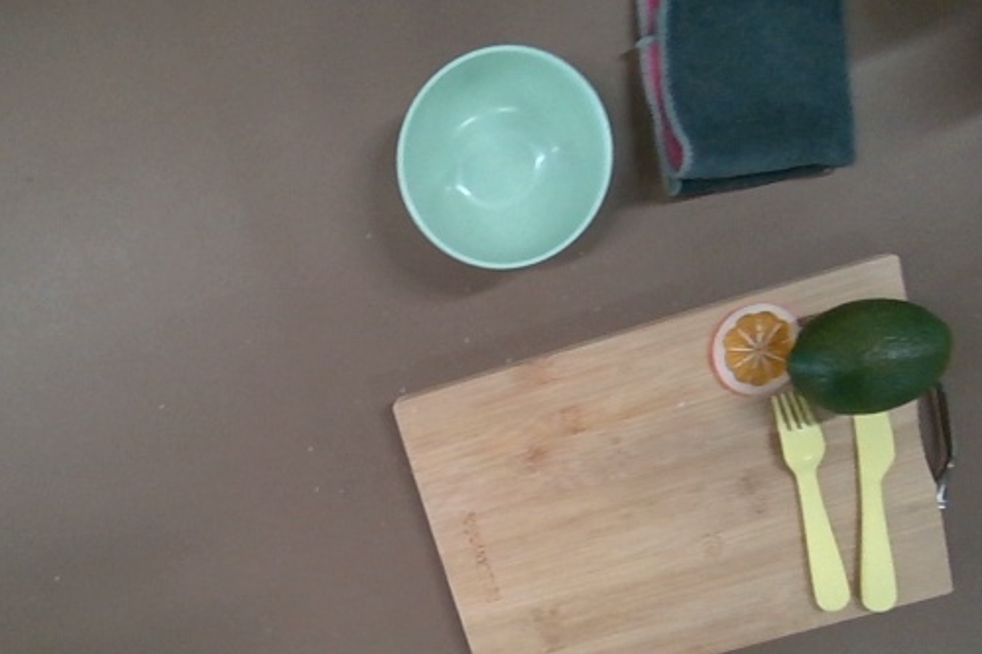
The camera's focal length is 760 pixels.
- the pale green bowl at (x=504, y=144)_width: 12 cm
